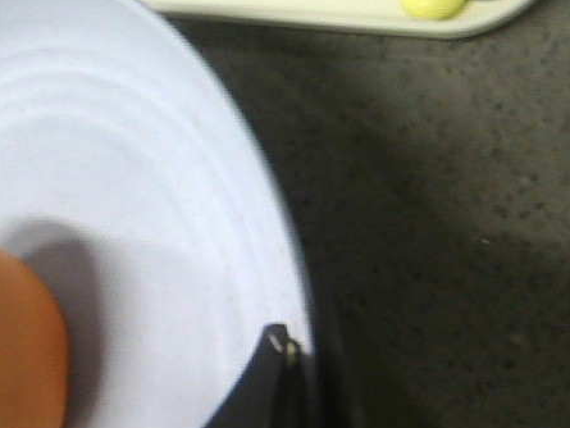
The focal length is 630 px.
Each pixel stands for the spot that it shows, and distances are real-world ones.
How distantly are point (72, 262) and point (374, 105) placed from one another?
10.2cm

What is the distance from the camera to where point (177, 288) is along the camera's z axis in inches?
6.18

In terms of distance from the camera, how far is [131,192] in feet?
0.547

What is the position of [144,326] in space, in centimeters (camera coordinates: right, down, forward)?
(-3.6, 2.8, 16.2)

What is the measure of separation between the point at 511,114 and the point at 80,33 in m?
0.122

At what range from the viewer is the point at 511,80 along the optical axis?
7.32 inches

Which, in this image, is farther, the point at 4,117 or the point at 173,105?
the point at 4,117

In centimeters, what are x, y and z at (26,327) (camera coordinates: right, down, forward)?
(-6.3, 2.8, 15.8)

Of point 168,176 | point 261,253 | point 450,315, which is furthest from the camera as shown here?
point 450,315

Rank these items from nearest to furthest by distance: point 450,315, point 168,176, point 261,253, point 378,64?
point 261,253, point 168,176, point 450,315, point 378,64

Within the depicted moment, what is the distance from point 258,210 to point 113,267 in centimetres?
5.6

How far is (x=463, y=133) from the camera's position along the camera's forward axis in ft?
0.617

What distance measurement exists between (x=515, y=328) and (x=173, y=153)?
0.341ft

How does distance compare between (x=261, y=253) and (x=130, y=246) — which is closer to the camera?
(x=261, y=253)

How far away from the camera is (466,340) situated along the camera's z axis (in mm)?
178

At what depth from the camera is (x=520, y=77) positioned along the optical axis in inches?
7.29

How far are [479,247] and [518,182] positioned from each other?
2.2 centimetres

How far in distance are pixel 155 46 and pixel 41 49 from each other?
4.5 cm

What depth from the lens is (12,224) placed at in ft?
0.617

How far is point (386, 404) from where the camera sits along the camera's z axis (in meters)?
0.084

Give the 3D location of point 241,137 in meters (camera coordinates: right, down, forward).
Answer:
(-0.009, -0.015, 0.128)

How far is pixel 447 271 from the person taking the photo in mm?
183

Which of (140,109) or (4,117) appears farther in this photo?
(4,117)
